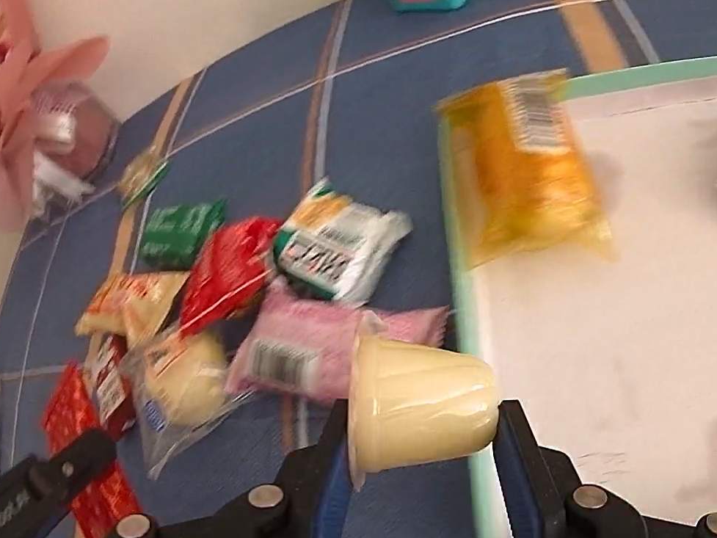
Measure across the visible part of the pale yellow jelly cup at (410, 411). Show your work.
True span ≈ 3.7 cm
Opposite edges: (348, 410), (498, 414)
Apparent span = sqrt((498 - 348)^2 + (414 - 410)^2) = 150 px
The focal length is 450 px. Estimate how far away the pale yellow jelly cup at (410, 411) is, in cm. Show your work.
Depth = focal length * true span / apparent span = 450 * 3.7 / 150 = 11.1 cm
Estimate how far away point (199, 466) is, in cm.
23.5
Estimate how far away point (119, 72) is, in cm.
44.7
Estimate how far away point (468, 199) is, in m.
0.205
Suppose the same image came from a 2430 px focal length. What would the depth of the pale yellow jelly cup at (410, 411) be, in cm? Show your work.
Depth = focal length * true span / apparent span = 2430 * 3.7 / 150 = 59.9 cm
